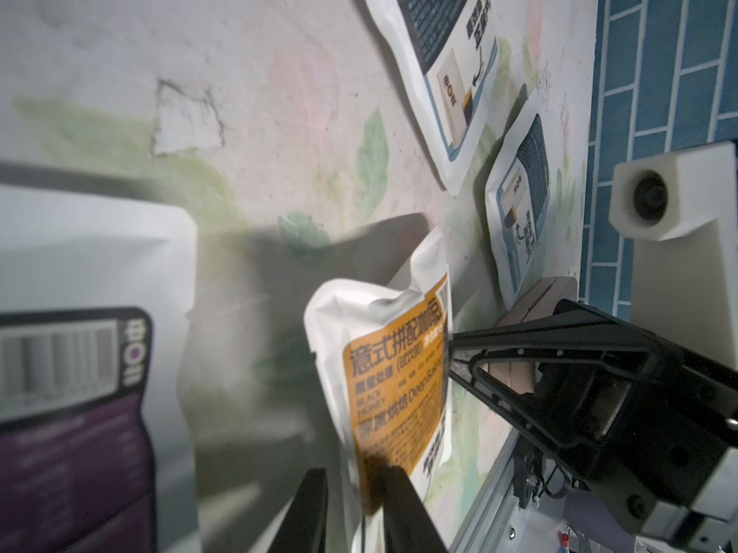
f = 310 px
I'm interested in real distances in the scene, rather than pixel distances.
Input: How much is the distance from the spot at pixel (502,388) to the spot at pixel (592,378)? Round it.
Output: I'd say 4 centimeters.
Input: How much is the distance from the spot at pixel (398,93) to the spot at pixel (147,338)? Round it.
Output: I'd say 11 centimeters.
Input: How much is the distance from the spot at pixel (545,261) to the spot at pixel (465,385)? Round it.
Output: I'd say 24 centimeters.
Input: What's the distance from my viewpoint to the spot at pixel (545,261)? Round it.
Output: Its depth is about 34 centimeters.
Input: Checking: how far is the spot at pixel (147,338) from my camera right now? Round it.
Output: Somewhere near 6 centimeters.
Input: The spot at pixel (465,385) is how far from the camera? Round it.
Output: Around 15 centimeters.
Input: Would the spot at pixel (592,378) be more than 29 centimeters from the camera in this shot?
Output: no
